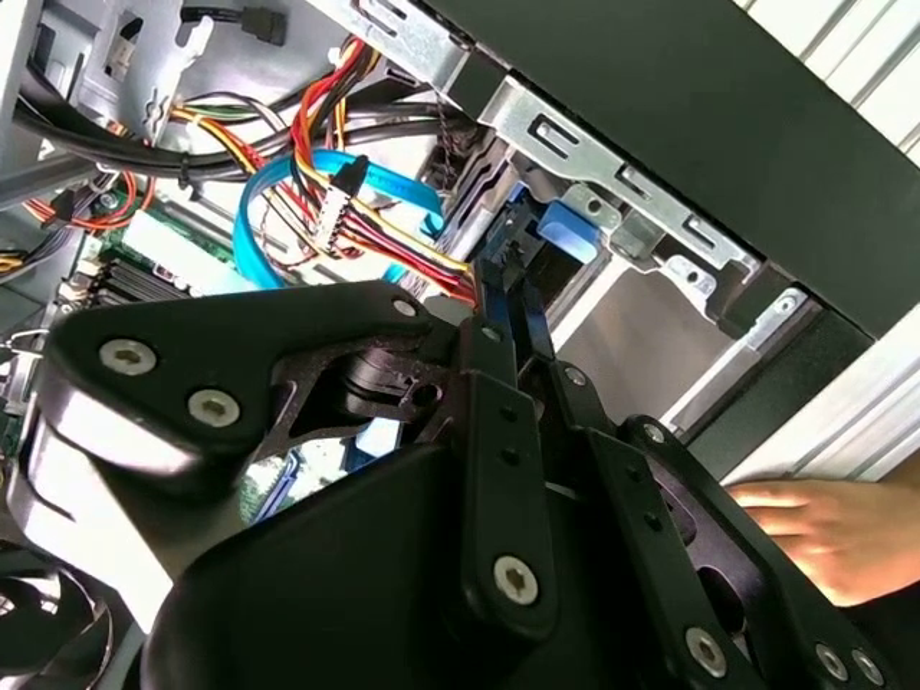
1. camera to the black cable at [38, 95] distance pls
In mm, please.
180
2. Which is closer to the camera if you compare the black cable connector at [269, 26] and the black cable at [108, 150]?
black cable
